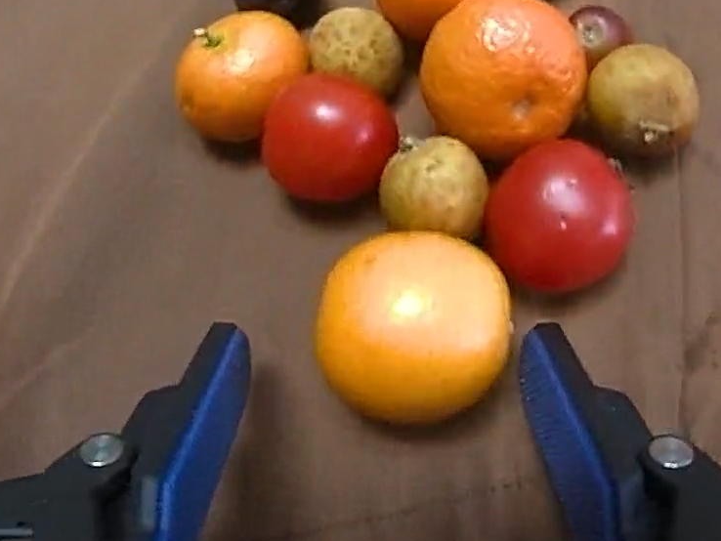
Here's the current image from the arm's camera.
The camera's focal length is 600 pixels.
Which side of the image would the red tomato @ (561, 213) move toward on its way to the smooth round orange @ (414, 310), the left or the right? Format: JSON
=> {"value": "left"}
Which direction in the image, down or up, should the smooth round orange @ (414, 310) be moved toward the red tomato @ (561, 213)? Format: JSON
=> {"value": "up"}
Compared with 7 centimetres, is the smooth round orange @ (414, 310) narrower? Format: JSON
=> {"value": true}
